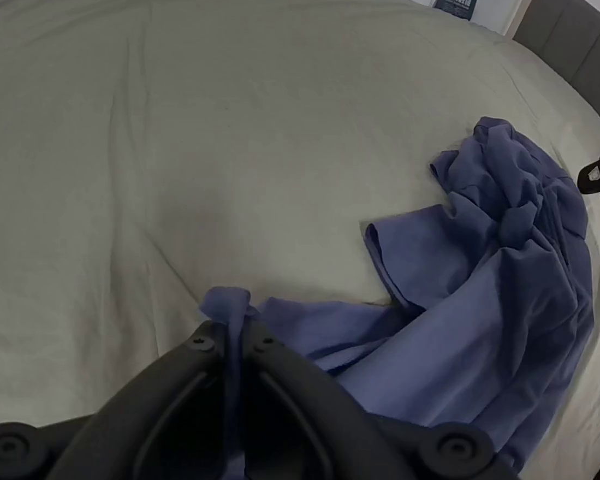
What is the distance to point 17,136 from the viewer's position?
0.602 feet

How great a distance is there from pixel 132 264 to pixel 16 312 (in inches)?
3.40

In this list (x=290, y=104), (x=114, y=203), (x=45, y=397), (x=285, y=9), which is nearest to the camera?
(x=45, y=397)

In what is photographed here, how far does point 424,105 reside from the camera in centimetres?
34.9

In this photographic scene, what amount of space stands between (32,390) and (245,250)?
0.164m

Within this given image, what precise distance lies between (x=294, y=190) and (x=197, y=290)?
104 millimetres

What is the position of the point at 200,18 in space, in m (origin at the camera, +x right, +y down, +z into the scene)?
(-0.127, -0.307, 0.338)

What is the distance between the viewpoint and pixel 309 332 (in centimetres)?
17.8

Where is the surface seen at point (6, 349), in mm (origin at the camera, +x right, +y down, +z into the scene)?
(-170, 78, 124)

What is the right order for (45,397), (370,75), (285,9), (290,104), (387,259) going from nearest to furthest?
(45,397) → (387,259) → (290,104) → (370,75) → (285,9)

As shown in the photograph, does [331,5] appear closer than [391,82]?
No

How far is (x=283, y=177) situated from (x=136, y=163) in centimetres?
11.6

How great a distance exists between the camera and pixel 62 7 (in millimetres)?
298

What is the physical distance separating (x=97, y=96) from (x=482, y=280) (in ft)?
1.186

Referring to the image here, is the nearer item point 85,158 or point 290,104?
point 85,158

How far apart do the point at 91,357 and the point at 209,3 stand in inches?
19.49

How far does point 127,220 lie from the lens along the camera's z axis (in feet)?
0.611

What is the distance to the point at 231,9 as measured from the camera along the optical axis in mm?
372

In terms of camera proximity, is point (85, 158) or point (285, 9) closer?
point (85, 158)

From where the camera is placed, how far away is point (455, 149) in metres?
0.300

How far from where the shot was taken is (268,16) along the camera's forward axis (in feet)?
1.246

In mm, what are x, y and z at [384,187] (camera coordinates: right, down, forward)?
(73, -43, 262)

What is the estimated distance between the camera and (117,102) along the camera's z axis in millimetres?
230
